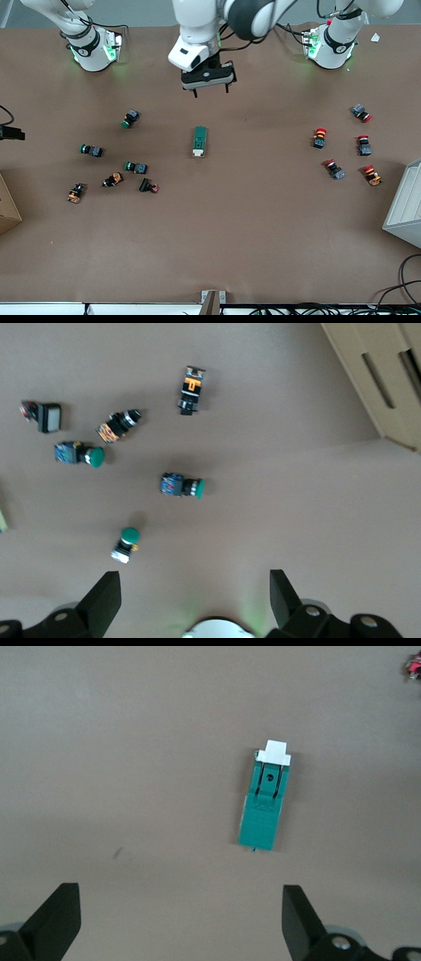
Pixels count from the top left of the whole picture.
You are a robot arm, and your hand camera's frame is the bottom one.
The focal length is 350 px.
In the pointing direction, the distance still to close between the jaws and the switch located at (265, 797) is 25.5 centimetres.
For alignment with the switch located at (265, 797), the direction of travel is right.
